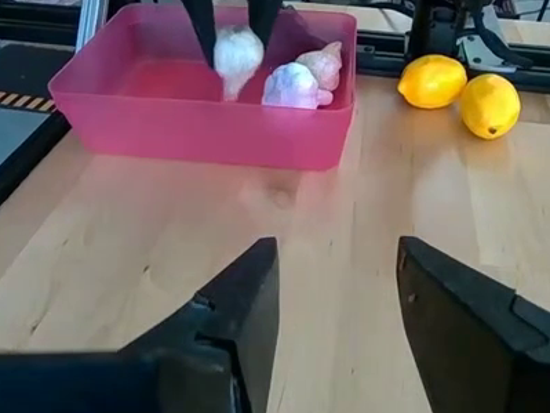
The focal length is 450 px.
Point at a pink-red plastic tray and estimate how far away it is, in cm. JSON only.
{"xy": [150, 116], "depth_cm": 36.6}
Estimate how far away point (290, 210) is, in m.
0.355
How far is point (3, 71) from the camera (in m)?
0.514
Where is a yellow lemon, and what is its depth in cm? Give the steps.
Location: (433, 76)
Edges: (399, 82), (466, 82)
Apparent size = 466 - 399 = 67 px
Actual size ≈ 6.6 cm
Distance from the camera = focal length * actual size / apparent size = 450 * 6.6 / 67 = 44.3 cm
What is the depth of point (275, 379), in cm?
25.8
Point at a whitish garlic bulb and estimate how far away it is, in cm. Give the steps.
Location: (236, 47)
Edges: (239, 26), (239, 93)
Apparent size = 93 - 26 = 67 px
Actual size ≈ 4.9 cm
Distance from the camera = focal length * actual size / apparent size = 450 * 4.9 / 67 = 32.9 cm
